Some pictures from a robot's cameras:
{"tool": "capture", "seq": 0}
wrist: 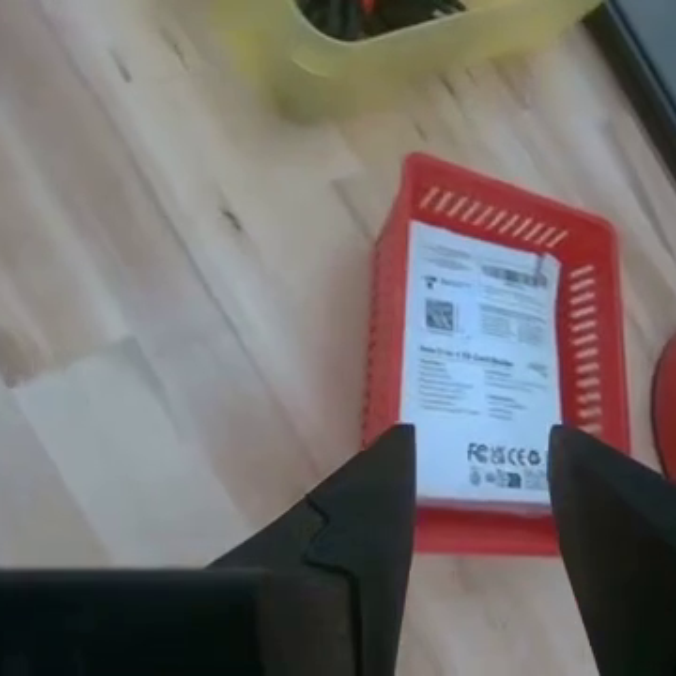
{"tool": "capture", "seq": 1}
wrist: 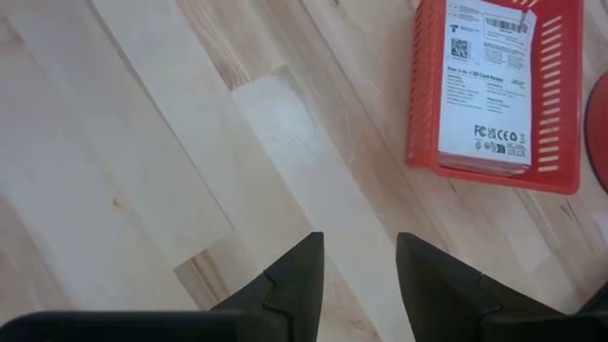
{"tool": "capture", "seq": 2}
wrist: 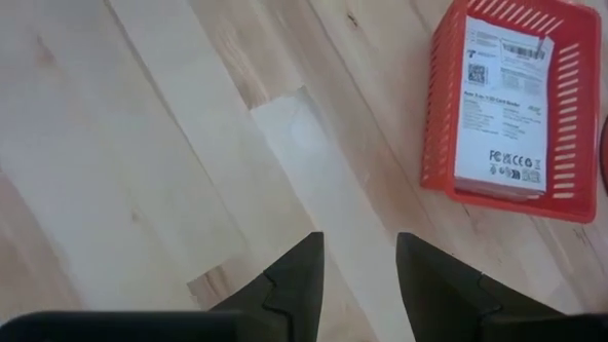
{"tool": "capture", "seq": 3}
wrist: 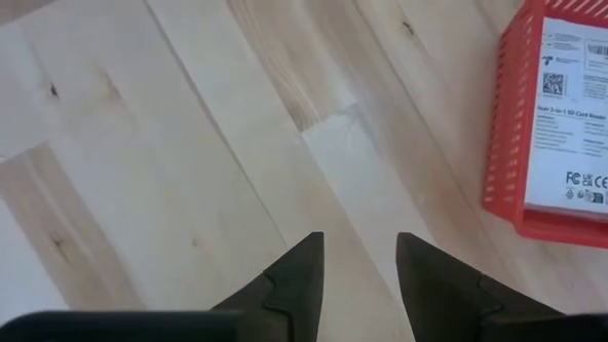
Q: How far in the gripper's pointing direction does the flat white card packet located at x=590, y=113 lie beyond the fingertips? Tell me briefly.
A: Around 10.9 cm to go.
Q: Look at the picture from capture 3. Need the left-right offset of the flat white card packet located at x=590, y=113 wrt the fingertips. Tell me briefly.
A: About 14.8 cm to the right, I think.
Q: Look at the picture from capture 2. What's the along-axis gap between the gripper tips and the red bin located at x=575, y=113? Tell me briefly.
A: The red bin located at x=575, y=113: 14.5 cm.
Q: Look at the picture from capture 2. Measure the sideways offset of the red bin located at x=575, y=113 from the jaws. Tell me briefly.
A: About 16.5 cm to the right.
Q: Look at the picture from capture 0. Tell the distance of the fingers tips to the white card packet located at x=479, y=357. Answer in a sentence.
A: The white card packet located at x=479, y=357 is 15.0 cm away.
